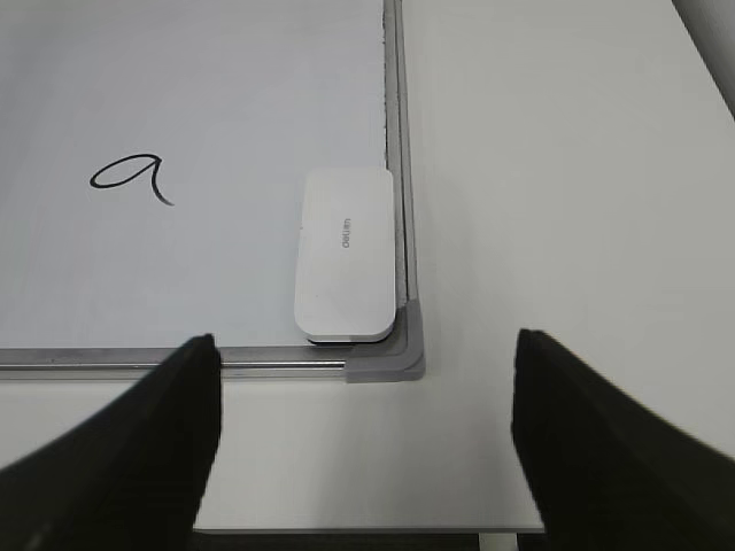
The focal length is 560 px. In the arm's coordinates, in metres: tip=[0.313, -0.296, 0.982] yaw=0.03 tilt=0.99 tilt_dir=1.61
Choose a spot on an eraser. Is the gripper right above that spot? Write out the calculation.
Eraser: at (343, 255)
Going straight down, the gripper lands at: (365, 514)
Offset right in the picture ≈ -0.012 m
Offset up in the picture ≈ 0.141 m
Picture right, in the arm's axes = (cos(yaw), sin(yaw)) = (cos(0.03), sin(0.03)) = (1.000, 0.030)
Picture up, in the arm's axes = (-sin(yaw), cos(yaw)) = (-0.030, 1.000)
Move = offset right * picture right + offset up * picture up = -0.012 * (1.000, 0.030) + 0.141 * (-0.030, 1.000) = (-0.016, 0.141) m
Target = tip + move = (0.313, -0.296) + (-0.016, 0.141) = (0.297, -0.155) m
Length of the move = sqrt((-0.016)^2 + 0.141^2) = 0.142 m
Lined up (within 0.02 m)? 0.142 >= 0.02, so no
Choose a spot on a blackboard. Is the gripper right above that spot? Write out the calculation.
Blackboard: at (184, 264)
Going straight down, the gripper lands at: (365, 514)
Offset right in the picture ≈ -0.122 m
Offset up in the picture ≈ 0.160 m
Picture right, in the arm's axes = (cos(yaw), sin(yaw)) = (cos(0.03), sin(0.03)) = (1.000, 0.030)
Picture up, in the arm's axes = (-sin(yaw), cos(yaw)) = (-0.030, 1.000)
Move = offset right * picture right + offset up * picture up = -0.122 * (1.000, 0.030) + 0.160 * (-0.030, 1.000) = (-0.127, 0.156) m
Target = tip + move = (0.313, -0.296) + (-0.127, 0.156) = (0.186, -0.140) m
Length of the move = sqrt((-0.127)^2 + 0.156^2) = 0.201 m
Lined up (within 0.02 m)? 0.201 >= 0.02, so no
